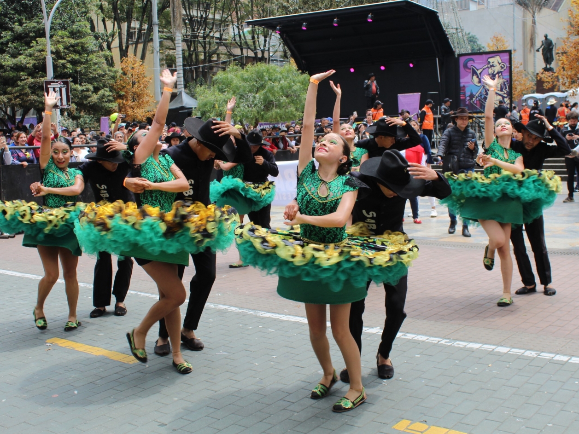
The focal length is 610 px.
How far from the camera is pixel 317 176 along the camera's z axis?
446 cm

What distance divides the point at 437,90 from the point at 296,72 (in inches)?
288

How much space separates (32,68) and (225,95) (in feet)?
33.3

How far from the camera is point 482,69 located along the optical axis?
27997 mm

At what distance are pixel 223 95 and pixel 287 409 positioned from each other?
29003mm

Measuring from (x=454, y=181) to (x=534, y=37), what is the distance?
182ft

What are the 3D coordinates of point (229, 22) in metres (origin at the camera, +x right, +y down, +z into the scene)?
(-5.27, -17.14, 53.81)

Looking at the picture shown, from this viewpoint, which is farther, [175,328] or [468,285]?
[468,285]

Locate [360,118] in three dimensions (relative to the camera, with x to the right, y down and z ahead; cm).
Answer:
(361, -502, 3114)

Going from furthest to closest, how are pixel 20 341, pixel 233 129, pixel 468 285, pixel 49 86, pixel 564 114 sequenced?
pixel 564 114 → pixel 49 86 → pixel 468 285 → pixel 20 341 → pixel 233 129

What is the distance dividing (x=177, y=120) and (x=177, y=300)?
2255cm

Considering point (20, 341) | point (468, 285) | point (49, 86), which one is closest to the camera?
point (20, 341)

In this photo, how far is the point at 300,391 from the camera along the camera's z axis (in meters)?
4.85

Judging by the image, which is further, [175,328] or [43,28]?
[43,28]

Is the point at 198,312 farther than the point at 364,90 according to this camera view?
No

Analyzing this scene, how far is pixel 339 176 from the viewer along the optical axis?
175 inches

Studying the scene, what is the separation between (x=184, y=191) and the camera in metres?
5.17

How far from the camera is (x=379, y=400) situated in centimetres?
462

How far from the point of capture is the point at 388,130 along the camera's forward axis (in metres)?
5.67

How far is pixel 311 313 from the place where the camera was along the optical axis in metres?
4.42

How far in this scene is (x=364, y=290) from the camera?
4426mm

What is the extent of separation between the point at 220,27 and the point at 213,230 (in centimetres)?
5139

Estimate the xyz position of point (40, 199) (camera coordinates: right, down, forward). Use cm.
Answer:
(-631, -43, 1549)
